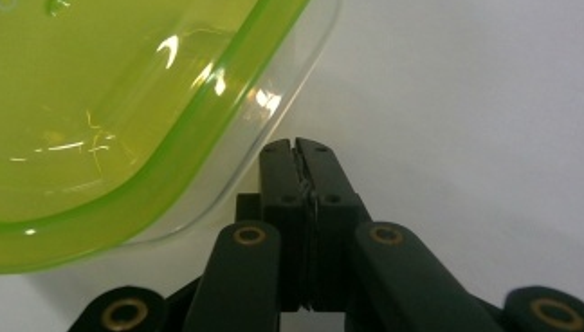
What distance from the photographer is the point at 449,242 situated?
0.106m

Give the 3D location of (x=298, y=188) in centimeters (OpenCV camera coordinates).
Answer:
(0.1, 0.5, 8.3)

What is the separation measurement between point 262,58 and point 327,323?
0.076 m

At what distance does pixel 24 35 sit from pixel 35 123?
0.146 feet

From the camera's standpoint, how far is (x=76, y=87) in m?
0.149

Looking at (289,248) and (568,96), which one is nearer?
(289,248)

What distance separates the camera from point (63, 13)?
160 millimetres

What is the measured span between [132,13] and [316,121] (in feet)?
0.297

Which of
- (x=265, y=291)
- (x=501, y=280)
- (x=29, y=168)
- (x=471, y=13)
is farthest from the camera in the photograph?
(x=29, y=168)

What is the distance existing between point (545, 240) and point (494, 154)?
0.024 metres

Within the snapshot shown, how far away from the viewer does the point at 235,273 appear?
61 millimetres

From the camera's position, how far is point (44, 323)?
0.120 m

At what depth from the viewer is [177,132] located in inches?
4.56

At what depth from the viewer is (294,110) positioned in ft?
0.392

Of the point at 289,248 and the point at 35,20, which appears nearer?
the point at 289,248

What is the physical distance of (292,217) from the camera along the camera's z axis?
7.7 cm

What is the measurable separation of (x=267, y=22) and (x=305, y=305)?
0.273ft

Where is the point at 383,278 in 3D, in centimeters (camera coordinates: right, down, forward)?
(1.4, 1.7, 6.2)

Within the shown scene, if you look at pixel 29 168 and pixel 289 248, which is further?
pixel 29 168

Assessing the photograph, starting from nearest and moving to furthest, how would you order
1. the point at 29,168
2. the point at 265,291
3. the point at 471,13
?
the point at 265,291 < the point at 471,13 < the point at 29,168

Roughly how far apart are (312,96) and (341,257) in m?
0.063

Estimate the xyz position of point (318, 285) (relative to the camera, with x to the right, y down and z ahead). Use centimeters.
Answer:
(0.5, 2.3, 7.8)

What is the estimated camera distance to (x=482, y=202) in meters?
0.108
